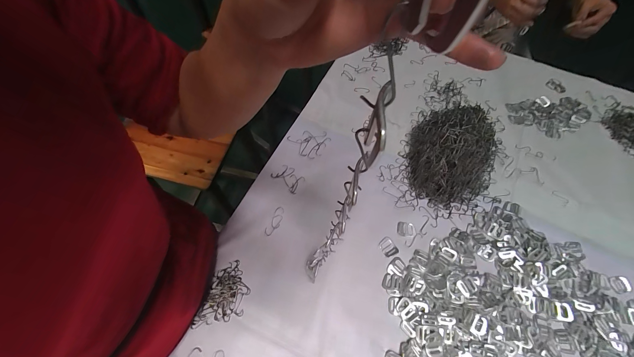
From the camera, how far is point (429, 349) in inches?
15.61

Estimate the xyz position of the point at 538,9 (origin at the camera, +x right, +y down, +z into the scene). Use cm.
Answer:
(54.9, -41.9, 66.7)

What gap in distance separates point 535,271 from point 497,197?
0.469ft

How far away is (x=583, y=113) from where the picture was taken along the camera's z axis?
650mm

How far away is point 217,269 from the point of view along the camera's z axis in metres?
0.45

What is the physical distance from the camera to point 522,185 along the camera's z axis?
551mm

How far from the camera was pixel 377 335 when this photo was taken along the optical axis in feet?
1.34

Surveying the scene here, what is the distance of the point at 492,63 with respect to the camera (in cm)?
13.7

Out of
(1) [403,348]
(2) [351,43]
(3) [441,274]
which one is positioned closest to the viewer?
(2) [351,43]

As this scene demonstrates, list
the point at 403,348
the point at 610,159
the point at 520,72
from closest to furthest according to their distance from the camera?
the point at 403,348, the point at 610,159, the point at 520,72

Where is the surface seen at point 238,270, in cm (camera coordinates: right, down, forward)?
(-12.9, 15.3, 44.5)

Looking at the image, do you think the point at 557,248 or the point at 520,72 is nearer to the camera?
the point at 557,248

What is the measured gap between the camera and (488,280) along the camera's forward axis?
45.1 cm

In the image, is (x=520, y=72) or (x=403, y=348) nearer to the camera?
(x=403, y=348)

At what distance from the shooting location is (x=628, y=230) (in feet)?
1.72

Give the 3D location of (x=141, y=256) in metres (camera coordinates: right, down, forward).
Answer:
(-0.182, 0.081, 0.278)

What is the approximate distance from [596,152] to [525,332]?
18.25 inches

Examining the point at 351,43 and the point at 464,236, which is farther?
the point at 464,236

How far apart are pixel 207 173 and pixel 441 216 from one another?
0.57 metres

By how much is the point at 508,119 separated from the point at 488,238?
1.076 ft

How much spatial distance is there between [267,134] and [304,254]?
95.9 centimetres

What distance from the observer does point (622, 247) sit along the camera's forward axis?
501mm

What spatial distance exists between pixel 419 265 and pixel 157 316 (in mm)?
388
